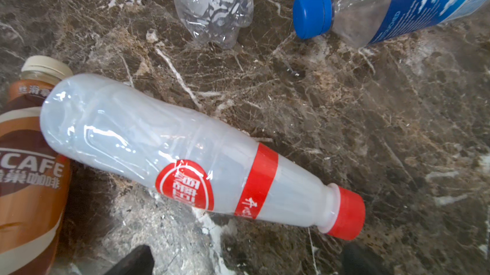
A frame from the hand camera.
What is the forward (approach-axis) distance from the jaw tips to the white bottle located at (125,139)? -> 4.4 cm.
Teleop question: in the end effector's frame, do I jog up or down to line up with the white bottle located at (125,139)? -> Up.
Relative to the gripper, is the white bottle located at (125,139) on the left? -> Yes
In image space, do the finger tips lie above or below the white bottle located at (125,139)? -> Below.
